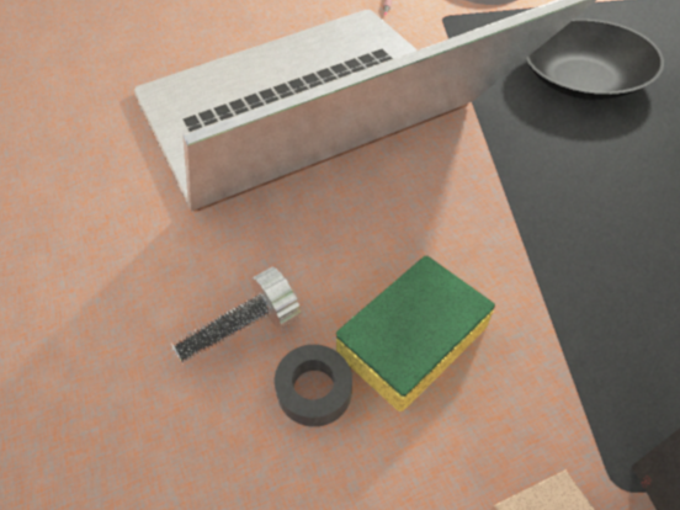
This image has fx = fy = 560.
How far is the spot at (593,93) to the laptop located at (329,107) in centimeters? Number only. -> 33.6
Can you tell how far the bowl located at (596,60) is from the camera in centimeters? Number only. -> 68.1
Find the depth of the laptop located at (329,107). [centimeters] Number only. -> 40.6
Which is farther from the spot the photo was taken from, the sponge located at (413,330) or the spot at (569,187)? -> spot at (569,187)
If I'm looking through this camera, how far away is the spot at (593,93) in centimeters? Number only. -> 60.1
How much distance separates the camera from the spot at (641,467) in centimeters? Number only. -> 39.5
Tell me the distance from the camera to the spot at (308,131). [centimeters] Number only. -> 44.4
